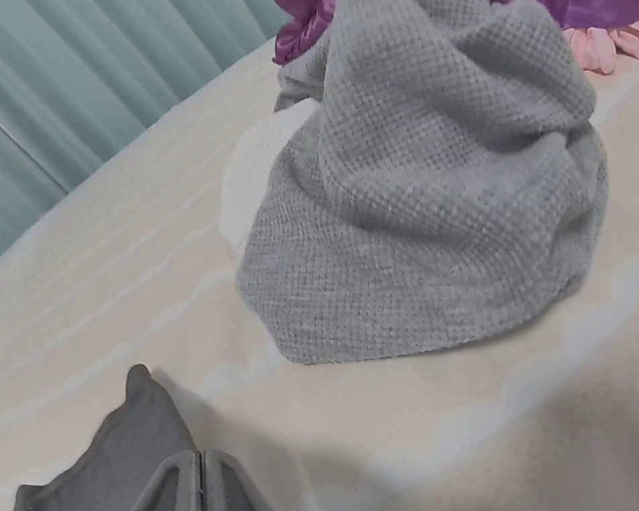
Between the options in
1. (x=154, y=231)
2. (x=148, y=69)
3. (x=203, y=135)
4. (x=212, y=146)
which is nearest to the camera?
(x=154, y=231)

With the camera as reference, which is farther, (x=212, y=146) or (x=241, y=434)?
(x=212, y=146)

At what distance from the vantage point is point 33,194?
109.2 cm

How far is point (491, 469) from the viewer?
101mm

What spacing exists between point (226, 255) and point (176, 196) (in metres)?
0.177

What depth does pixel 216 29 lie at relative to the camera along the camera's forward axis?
1.061 meters

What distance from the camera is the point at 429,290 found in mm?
123

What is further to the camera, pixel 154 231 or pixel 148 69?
pixel 148 69

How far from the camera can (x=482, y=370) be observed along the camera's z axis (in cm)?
12.5

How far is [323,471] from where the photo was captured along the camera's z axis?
119 mm

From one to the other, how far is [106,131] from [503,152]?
53.01 inches

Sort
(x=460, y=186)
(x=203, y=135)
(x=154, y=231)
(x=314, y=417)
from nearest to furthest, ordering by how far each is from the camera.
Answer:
(x=460, y=186) → (x=314, y=417) → (x=154, y=231) → (x=203, y=135)

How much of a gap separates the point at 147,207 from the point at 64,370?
239 millimetres

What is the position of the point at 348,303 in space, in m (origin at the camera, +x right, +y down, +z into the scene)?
(0.012, 0.019, 0.143)

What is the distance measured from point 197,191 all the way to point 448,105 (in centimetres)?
28.1

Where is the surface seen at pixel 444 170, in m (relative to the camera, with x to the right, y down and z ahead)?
(0.044, -0.028, 0.122)

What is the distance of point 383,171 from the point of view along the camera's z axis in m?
0.130

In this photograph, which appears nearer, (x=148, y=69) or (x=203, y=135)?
(x=203, y=135)

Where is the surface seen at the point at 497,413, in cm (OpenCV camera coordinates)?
(6.3, 5.0, 11.3)

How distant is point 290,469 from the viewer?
0.402ft

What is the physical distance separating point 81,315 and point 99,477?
206mm

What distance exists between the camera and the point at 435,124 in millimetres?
132

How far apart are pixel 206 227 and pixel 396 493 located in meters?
0.239
